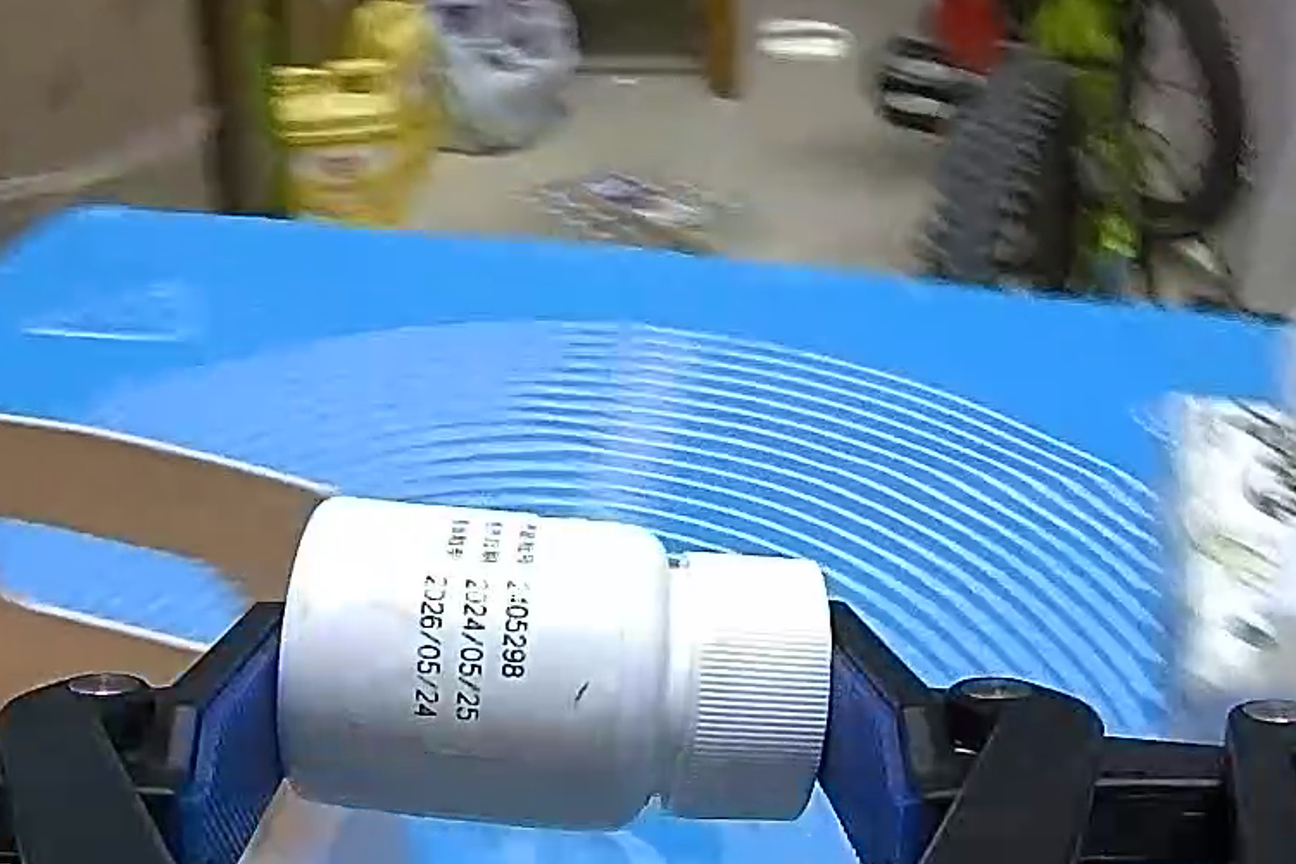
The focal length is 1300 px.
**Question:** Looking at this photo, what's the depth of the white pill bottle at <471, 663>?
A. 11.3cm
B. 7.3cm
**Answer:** A

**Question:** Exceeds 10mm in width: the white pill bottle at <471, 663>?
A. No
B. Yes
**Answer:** B

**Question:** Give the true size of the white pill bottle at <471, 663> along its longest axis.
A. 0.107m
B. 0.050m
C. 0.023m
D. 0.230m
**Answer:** B

